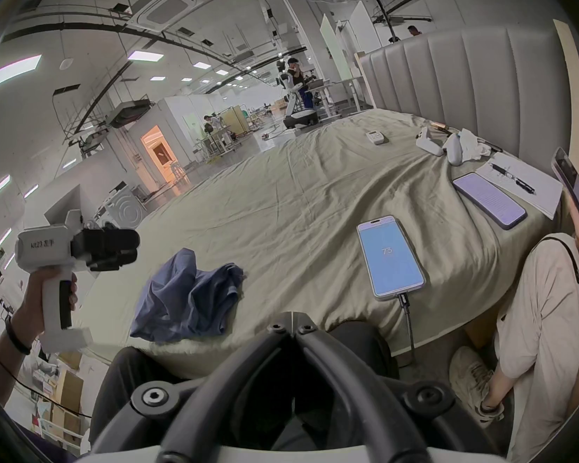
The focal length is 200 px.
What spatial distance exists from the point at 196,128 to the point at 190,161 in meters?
1.325

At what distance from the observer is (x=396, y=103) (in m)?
0.744

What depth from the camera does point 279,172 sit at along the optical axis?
0.716 m

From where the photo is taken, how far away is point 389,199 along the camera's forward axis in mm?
362

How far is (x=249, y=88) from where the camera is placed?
5.893 metres

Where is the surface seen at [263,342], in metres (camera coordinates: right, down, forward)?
(-0.012, 0.048, 0.077)

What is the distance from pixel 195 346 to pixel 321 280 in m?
0.242

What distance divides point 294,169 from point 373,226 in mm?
435

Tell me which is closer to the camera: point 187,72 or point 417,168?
point 417,168

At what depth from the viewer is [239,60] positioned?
5306 millimetres

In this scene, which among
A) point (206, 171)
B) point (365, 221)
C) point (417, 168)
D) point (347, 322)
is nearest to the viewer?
point (347, 322)

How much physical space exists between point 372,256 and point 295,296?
13.0 centimetres

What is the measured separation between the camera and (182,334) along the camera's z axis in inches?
11.54

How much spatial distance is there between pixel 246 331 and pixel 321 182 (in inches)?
16.19

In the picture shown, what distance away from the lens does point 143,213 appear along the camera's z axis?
256.4cm

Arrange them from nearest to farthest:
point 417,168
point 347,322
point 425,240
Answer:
1. point 347,322
2. point 425,240
3. point 417,168

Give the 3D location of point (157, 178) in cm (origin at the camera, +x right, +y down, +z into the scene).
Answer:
(-521.1, -208.3, 654.7)

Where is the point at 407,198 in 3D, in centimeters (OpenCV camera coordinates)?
(22.8, -6.4, 33.9)

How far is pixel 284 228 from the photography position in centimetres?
43.3

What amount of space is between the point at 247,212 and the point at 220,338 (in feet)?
1.200

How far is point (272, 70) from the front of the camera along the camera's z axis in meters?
5.503

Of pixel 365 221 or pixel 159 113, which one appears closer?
pixel 365 221

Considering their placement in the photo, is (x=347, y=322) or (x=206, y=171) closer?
(x=347, y=322)
